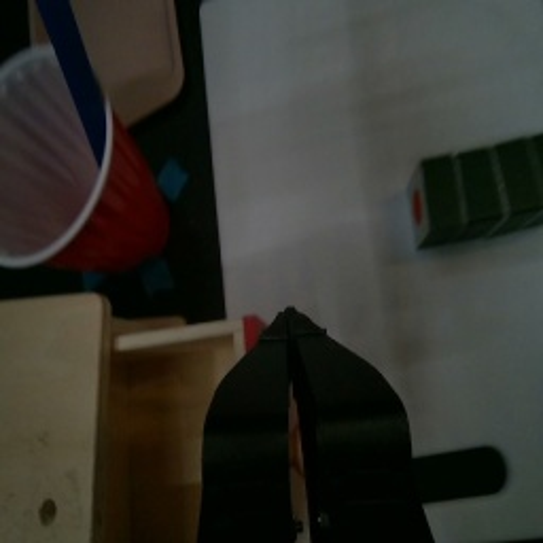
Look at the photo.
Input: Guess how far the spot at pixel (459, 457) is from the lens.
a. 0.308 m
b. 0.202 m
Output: b. 0.202 m
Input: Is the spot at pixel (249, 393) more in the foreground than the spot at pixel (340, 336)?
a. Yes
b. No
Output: a. Yes
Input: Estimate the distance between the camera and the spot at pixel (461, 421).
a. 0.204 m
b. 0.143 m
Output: a. 0.204 m
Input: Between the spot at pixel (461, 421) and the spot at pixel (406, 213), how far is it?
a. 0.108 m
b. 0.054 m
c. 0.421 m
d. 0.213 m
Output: a. 0.108 m
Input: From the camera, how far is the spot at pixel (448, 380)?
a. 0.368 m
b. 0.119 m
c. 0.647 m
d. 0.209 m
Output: d. 0.209 m
